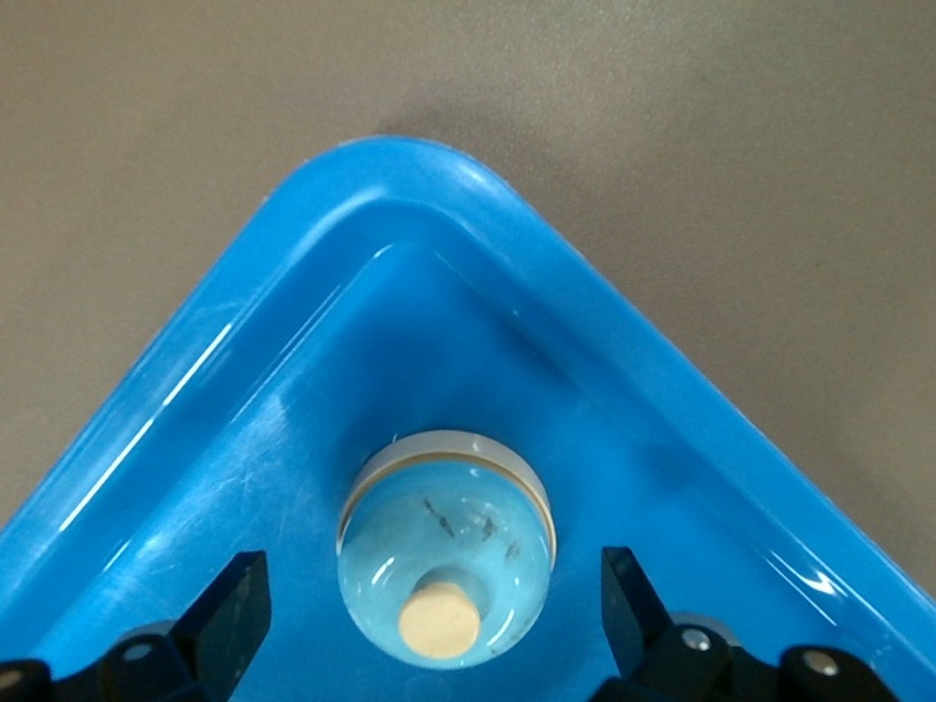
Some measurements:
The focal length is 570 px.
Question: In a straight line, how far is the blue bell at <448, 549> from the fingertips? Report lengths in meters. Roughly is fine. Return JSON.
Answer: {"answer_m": 0.03}

